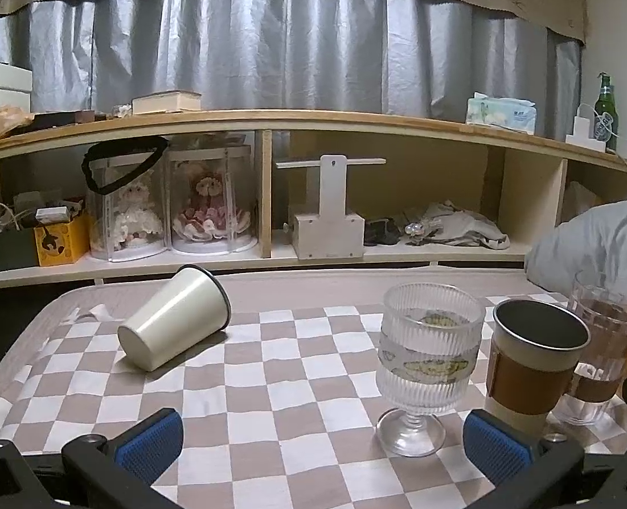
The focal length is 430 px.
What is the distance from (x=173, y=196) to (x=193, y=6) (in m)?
0.514

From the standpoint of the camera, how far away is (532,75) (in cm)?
110.5

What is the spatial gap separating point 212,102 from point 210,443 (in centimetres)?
89.1

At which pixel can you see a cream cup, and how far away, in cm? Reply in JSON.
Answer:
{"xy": [173, 318], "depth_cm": 40.1}

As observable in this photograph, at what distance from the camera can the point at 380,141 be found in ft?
3.409

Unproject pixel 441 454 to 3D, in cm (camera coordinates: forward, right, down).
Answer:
(29.8, 10.1, 15.5)

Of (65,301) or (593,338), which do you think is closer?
(593,338)

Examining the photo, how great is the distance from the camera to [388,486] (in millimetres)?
268

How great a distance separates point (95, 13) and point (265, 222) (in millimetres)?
786

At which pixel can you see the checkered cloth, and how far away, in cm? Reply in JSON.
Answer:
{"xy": [267, 410], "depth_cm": 34.7}

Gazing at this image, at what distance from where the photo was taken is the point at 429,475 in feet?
0.909

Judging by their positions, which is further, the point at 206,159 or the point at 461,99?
the point at 461,99

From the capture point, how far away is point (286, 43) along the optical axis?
1.000 metres

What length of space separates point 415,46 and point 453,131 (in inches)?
15.98

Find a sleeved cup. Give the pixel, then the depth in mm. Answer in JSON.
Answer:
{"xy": [538, 368], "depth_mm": 272}

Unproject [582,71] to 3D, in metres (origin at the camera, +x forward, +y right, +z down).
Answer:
(1.134, 0.887, -0.653)

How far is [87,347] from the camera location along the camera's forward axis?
16.62 inches

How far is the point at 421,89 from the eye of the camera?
108.1 cm

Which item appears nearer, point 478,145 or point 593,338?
point 593,338

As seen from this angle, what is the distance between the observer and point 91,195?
0.795 meters

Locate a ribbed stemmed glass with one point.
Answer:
(430,365)
